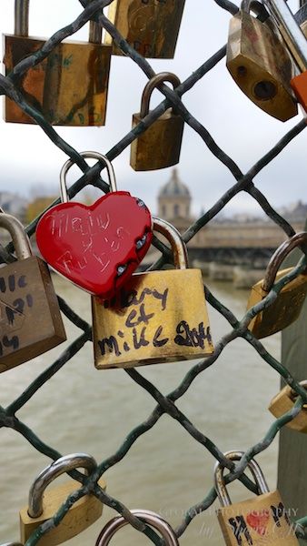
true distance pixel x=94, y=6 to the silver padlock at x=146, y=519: 22.7 centimetres.
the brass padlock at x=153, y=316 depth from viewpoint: 38.4 centimetres.
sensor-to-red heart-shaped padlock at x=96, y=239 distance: 38.3 centimetres.
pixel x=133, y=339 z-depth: 38.1 centimetres.
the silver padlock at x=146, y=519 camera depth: 42.4 centimetres.
